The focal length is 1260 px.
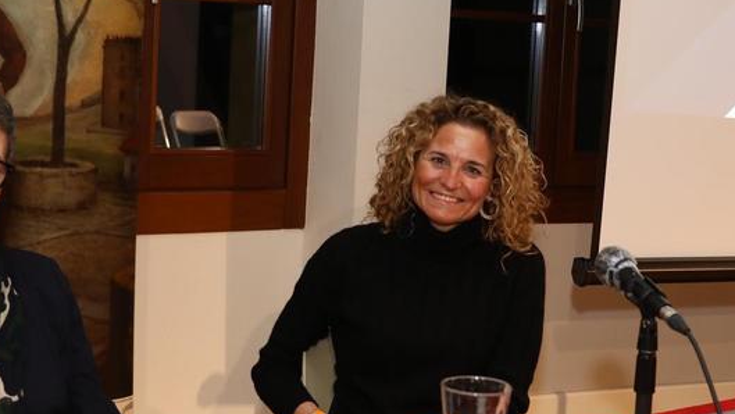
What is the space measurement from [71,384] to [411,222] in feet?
2.68

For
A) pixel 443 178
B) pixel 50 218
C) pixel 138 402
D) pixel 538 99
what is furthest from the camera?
pixel 538 99

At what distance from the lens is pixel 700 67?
10.8 ft

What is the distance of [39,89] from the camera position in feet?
9.45

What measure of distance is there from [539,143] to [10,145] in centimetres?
255

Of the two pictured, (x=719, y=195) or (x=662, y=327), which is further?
(x=662, y=327)

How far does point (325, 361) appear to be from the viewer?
9.04ft

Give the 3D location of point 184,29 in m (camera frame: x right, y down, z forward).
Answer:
(-0.53, -0.52, 3.68)

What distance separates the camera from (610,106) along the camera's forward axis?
3.21 m

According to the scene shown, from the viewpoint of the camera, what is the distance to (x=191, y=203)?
3.61m

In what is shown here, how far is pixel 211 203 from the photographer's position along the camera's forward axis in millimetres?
3648

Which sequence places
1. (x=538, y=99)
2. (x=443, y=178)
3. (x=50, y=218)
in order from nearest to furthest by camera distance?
(x=443, y=178) < (x=50, y=218) < (x=538, y=99)

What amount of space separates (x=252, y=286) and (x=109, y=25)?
41.7 inches

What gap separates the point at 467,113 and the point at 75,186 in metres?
1.00

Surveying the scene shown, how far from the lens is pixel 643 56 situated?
10.6ft

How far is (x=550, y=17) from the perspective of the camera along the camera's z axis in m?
4.20

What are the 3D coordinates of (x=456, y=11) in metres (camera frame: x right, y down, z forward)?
(0.29, -0.63, 4.05)

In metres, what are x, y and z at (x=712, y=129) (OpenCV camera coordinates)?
(0.92, -0.21, 3.35)

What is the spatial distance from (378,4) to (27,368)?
1859 mm

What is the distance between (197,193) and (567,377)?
1501 mm

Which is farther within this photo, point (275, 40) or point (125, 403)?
point (275, 40)

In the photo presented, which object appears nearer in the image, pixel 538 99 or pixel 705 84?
pixel 705 84

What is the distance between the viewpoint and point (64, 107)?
2915mm
